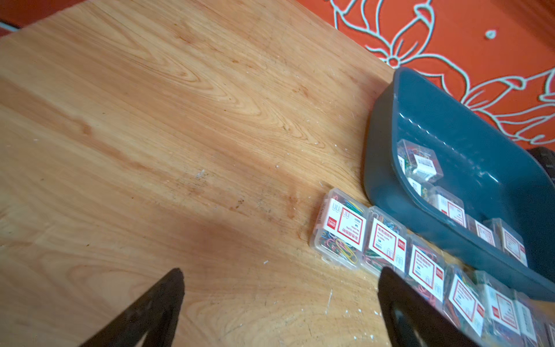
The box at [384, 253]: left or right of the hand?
right
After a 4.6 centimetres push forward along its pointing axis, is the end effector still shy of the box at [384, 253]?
yes
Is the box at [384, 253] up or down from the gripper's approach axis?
down
